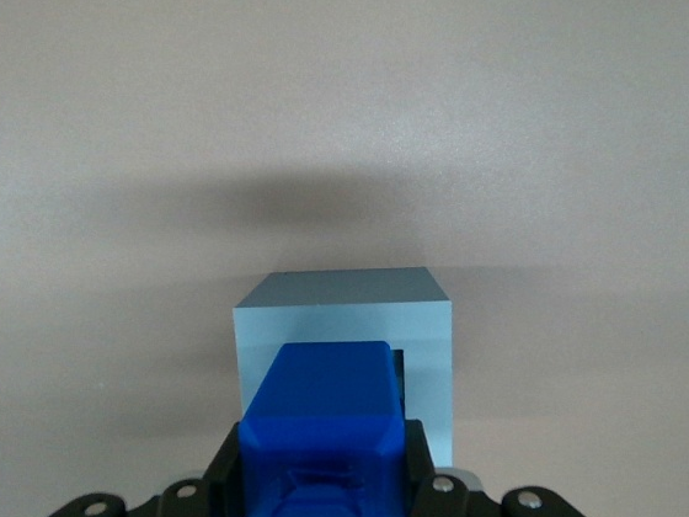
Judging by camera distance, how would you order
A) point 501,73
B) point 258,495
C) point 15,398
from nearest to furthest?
point 258,495 < point 501,73 < point 15,398

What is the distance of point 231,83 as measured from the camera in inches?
10.24

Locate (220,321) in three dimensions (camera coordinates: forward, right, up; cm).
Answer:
(27.8, -7.2, -3.7)

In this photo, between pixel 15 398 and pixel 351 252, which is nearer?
pixel 351 252

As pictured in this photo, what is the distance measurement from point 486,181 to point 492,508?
19.3 centimetres

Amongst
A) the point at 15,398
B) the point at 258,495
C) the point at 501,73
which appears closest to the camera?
the point at 258,495

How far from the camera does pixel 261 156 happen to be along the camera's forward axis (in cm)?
26.5

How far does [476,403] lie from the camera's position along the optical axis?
27.8 centimetres

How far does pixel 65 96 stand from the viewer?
265mm

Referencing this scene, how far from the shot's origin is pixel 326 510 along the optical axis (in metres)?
0.115

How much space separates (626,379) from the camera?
0.273 metres

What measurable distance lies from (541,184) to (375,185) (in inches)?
3.63

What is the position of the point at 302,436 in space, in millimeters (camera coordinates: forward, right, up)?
(127, -11, -48)

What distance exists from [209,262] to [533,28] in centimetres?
21.8

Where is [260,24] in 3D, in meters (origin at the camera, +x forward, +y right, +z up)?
(0.256, -0.045, 0.125)

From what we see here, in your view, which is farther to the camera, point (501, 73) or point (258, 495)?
point (501, 73)

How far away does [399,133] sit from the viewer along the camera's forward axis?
0.260 meters

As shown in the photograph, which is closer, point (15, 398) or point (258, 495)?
point (258, 495)

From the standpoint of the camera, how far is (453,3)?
0.250 meters

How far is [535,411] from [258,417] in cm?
20.5

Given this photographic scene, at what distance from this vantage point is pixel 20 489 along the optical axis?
298 millimetres

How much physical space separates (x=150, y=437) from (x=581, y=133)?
0.308 meters

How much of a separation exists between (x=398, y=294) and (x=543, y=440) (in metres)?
0.153
